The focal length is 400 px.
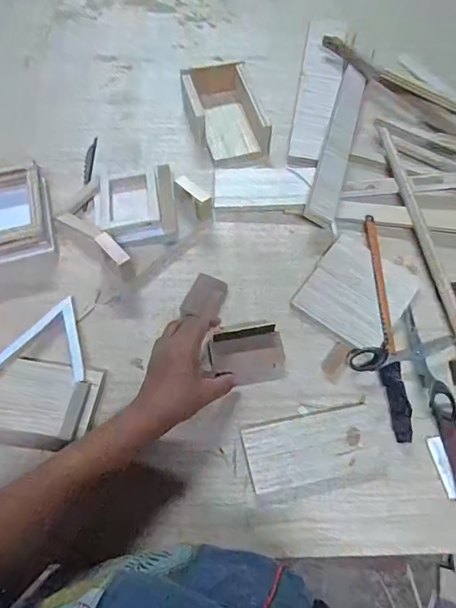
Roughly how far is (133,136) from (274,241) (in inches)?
12.26

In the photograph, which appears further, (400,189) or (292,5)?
(292,5)

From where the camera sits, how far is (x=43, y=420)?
46.8 centimetres

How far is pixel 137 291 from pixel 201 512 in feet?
0.93

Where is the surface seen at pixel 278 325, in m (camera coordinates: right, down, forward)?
(0.067, 0.028, 0.523)

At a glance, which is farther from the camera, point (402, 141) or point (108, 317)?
point (402, 141)

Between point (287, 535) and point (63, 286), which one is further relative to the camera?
point (63, 286)

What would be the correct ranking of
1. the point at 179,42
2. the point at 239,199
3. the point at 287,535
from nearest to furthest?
the point at 287,535 < the point at 239,199 < the point at 179,42

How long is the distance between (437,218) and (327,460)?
41.0 centimetres

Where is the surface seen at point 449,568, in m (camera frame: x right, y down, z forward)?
(0.592, 0.707, 1.063)

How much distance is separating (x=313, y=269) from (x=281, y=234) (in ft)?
0.24

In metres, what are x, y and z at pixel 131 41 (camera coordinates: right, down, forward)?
(-0.187, -0.508, 0.770)

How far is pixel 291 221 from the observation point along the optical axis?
584 mm

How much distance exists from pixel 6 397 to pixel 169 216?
306mm

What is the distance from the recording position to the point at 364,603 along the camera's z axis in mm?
1052

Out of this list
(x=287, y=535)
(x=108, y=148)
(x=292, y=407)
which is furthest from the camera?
(x=108, y=148)

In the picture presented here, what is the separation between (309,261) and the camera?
0.56m

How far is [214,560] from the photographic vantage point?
0.34 m

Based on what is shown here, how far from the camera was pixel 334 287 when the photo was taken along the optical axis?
21.26 inches

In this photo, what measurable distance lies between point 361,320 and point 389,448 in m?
0.16

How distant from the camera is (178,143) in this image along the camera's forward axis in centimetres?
67.1

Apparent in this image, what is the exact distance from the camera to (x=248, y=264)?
0.57m

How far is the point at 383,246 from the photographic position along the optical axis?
574 millimetres
